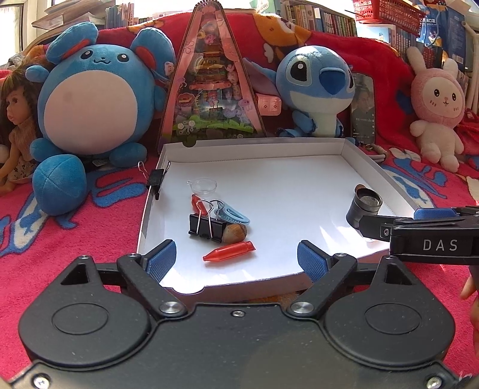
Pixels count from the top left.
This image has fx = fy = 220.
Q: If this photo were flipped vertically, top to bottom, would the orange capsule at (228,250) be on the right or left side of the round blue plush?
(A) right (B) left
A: (A)
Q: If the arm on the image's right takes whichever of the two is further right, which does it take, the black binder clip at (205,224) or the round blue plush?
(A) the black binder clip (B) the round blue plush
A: (A)
